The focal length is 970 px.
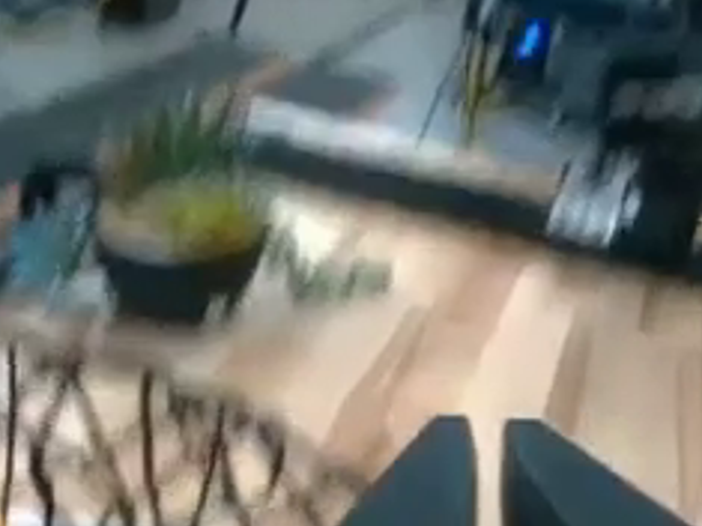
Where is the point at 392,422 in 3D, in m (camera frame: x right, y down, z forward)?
(0.024, 0.090, 0.544)

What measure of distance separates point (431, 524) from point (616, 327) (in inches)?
24.68

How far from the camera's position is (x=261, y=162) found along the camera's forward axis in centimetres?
85.7

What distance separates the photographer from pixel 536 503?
8.4cm

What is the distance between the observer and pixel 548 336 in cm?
65.6

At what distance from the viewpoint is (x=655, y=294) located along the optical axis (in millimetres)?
736

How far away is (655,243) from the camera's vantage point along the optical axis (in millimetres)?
740

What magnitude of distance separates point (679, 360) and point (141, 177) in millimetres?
374

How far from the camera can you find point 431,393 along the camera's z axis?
22.60 inches

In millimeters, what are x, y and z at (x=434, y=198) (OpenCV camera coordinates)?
(72, -54, 819)

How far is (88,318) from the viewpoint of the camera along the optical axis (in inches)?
23.14

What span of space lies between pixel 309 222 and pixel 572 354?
23.9 centimetres

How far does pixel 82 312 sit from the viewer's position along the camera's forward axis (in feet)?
1.931

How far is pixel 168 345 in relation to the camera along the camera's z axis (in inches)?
22.99

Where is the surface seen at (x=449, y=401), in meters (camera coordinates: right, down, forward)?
(0.059, 0.082, 0.569)
